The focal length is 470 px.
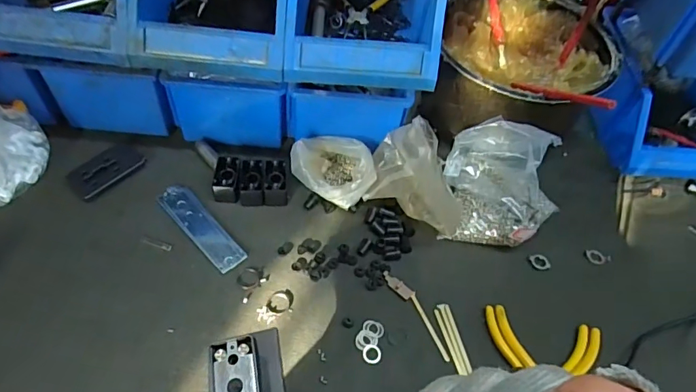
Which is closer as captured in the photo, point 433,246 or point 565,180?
point 433,246

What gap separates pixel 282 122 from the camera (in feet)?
2.08

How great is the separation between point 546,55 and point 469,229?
0.884 ft

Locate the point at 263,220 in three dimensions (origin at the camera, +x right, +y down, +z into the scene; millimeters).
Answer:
(-104, 31, 568)

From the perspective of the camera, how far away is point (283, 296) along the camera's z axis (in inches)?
20.16

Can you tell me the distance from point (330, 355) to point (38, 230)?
371mm

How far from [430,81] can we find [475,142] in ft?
0.33

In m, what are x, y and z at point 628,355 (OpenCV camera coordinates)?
(0.292, 0.167, 0.498)

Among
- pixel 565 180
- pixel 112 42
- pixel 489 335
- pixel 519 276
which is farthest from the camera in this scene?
pixel 565 180

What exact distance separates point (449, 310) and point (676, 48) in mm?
400

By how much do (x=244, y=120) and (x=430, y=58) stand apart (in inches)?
10.13

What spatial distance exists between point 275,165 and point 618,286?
1.422 ft

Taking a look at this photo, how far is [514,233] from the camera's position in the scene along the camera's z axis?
0.54 metres

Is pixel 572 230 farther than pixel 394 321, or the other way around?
pixel 572 230

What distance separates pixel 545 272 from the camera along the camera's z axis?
1.848ft

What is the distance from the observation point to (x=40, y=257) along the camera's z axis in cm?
51.3

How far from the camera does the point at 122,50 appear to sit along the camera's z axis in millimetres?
459

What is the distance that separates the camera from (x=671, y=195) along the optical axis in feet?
2.15

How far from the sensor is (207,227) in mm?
557

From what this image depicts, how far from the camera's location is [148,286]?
1.656 feet

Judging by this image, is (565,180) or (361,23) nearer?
(361,23)

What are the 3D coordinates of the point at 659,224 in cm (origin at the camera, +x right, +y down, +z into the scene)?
(40.2, 3.7, 62.5)

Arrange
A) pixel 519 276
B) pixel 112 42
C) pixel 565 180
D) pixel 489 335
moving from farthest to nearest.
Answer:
pixel 565 180 > pixel 519 276 > pixel 489 335 > pixel 112 42
